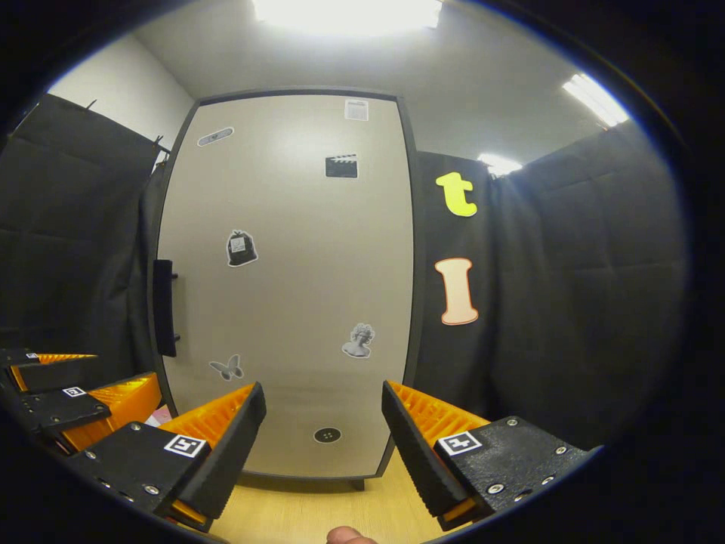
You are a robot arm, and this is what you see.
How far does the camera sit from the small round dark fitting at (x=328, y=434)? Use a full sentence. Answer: From the lens, the small round dark fitting at (x=328, y=434) is about 28.2 cm away.
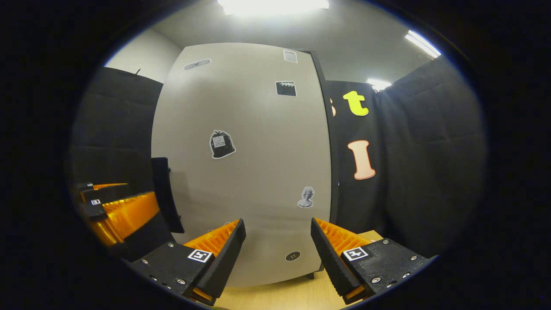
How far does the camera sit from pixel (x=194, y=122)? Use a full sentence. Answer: From the lens, pixel (x=194, y=122) is about 16.3 cm away.
